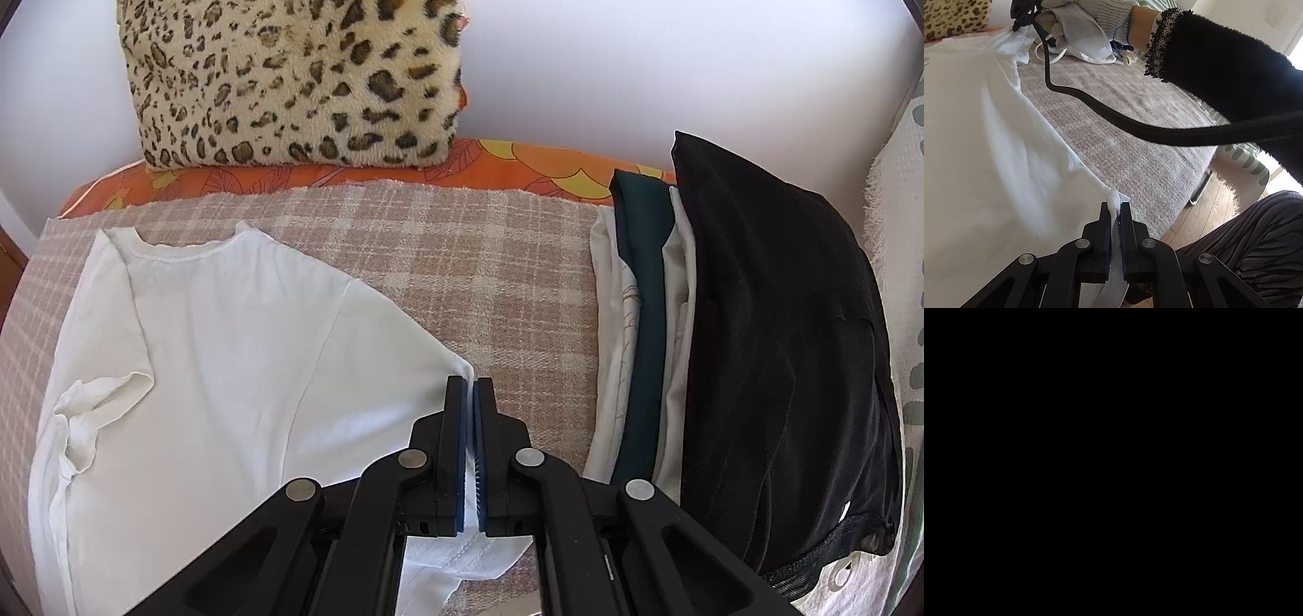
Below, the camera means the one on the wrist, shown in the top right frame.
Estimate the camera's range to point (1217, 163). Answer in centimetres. 55.2 centimetres
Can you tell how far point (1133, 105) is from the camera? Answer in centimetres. 31.0 centimetres
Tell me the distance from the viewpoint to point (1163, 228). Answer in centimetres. 17.0 centimetres
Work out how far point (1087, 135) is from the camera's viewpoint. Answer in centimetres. 21.0 centimetres
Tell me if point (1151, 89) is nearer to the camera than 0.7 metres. yes
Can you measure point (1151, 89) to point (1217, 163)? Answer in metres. 0.350 metres
